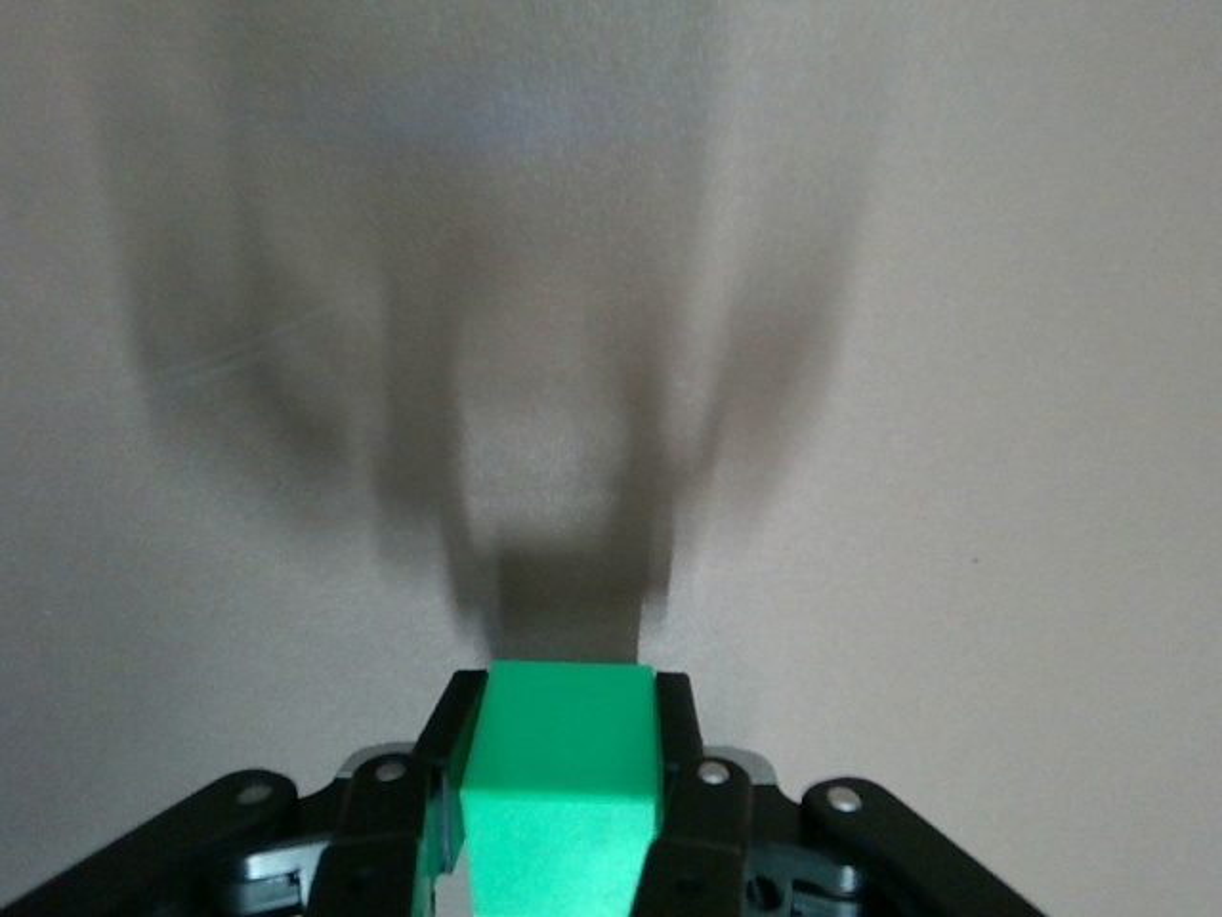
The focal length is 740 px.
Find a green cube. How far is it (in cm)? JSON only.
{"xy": [562, 784], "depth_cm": 12.2}
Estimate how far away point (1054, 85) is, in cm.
13.2
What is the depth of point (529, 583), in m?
0.170
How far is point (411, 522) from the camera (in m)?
0.163
